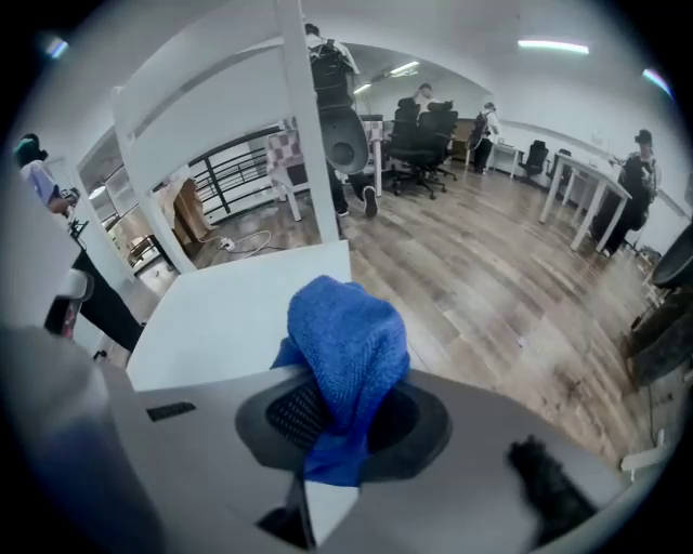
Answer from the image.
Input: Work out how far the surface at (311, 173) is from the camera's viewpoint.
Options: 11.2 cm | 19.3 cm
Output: 19.3 cm
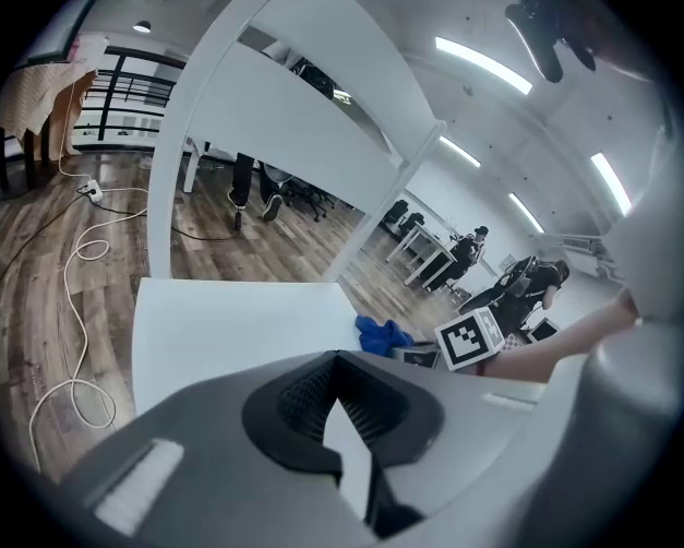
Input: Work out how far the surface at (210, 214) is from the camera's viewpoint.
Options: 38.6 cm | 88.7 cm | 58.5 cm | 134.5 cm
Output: 88.7 cm
